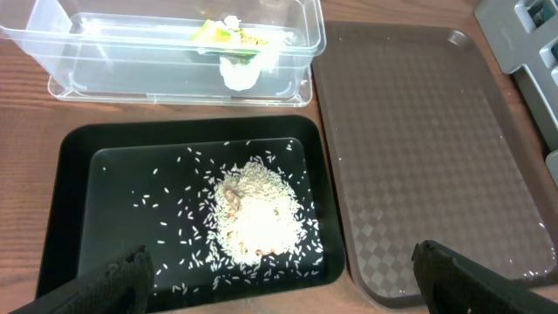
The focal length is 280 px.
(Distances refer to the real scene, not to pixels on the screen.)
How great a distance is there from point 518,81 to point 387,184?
31.6 centimetres

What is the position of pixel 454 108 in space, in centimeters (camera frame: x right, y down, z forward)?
(26.4, -7.5, 42.7)

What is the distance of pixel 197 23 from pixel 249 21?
76 mm

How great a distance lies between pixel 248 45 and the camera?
0.287m

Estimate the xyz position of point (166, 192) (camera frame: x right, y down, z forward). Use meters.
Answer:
(-0.127, 0.038, 0.313)

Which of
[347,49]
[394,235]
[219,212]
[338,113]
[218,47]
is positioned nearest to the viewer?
[218,47]

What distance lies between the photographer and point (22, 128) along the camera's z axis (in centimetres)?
32.2

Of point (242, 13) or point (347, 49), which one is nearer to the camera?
point (242, 13)

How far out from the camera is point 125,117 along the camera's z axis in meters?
0.346

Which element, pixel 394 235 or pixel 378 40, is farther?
pixel 378 40

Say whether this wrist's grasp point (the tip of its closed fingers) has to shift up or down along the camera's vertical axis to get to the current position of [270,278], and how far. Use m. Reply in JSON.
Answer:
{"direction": "down", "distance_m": 0.093}

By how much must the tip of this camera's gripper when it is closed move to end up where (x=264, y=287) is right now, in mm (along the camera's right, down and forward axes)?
(-16, 100, 196)

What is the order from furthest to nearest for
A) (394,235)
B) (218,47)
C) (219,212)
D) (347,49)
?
(347,49) → (394,235) → (219,212) → (218,47)

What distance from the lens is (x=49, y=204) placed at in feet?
0.966

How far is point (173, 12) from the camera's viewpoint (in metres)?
0.397

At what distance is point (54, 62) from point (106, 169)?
0.397 feet

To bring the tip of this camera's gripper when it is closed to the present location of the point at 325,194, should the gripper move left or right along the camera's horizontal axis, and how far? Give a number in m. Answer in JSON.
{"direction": "right", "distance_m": 0.052}

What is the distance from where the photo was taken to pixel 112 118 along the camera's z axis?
0.343 m

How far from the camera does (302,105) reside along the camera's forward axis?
1.255 ft

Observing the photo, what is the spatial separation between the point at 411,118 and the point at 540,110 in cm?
20.9

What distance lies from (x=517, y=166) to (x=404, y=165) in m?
0.179

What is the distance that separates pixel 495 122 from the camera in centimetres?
43.0

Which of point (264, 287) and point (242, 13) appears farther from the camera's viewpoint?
point (242, 13)

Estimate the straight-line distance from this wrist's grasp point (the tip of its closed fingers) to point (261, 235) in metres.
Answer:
0.221

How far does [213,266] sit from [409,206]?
9.59 inches

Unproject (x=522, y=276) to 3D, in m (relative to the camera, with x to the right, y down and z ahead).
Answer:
(0.291, 0.144, 0.338)

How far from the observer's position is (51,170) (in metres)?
0.308
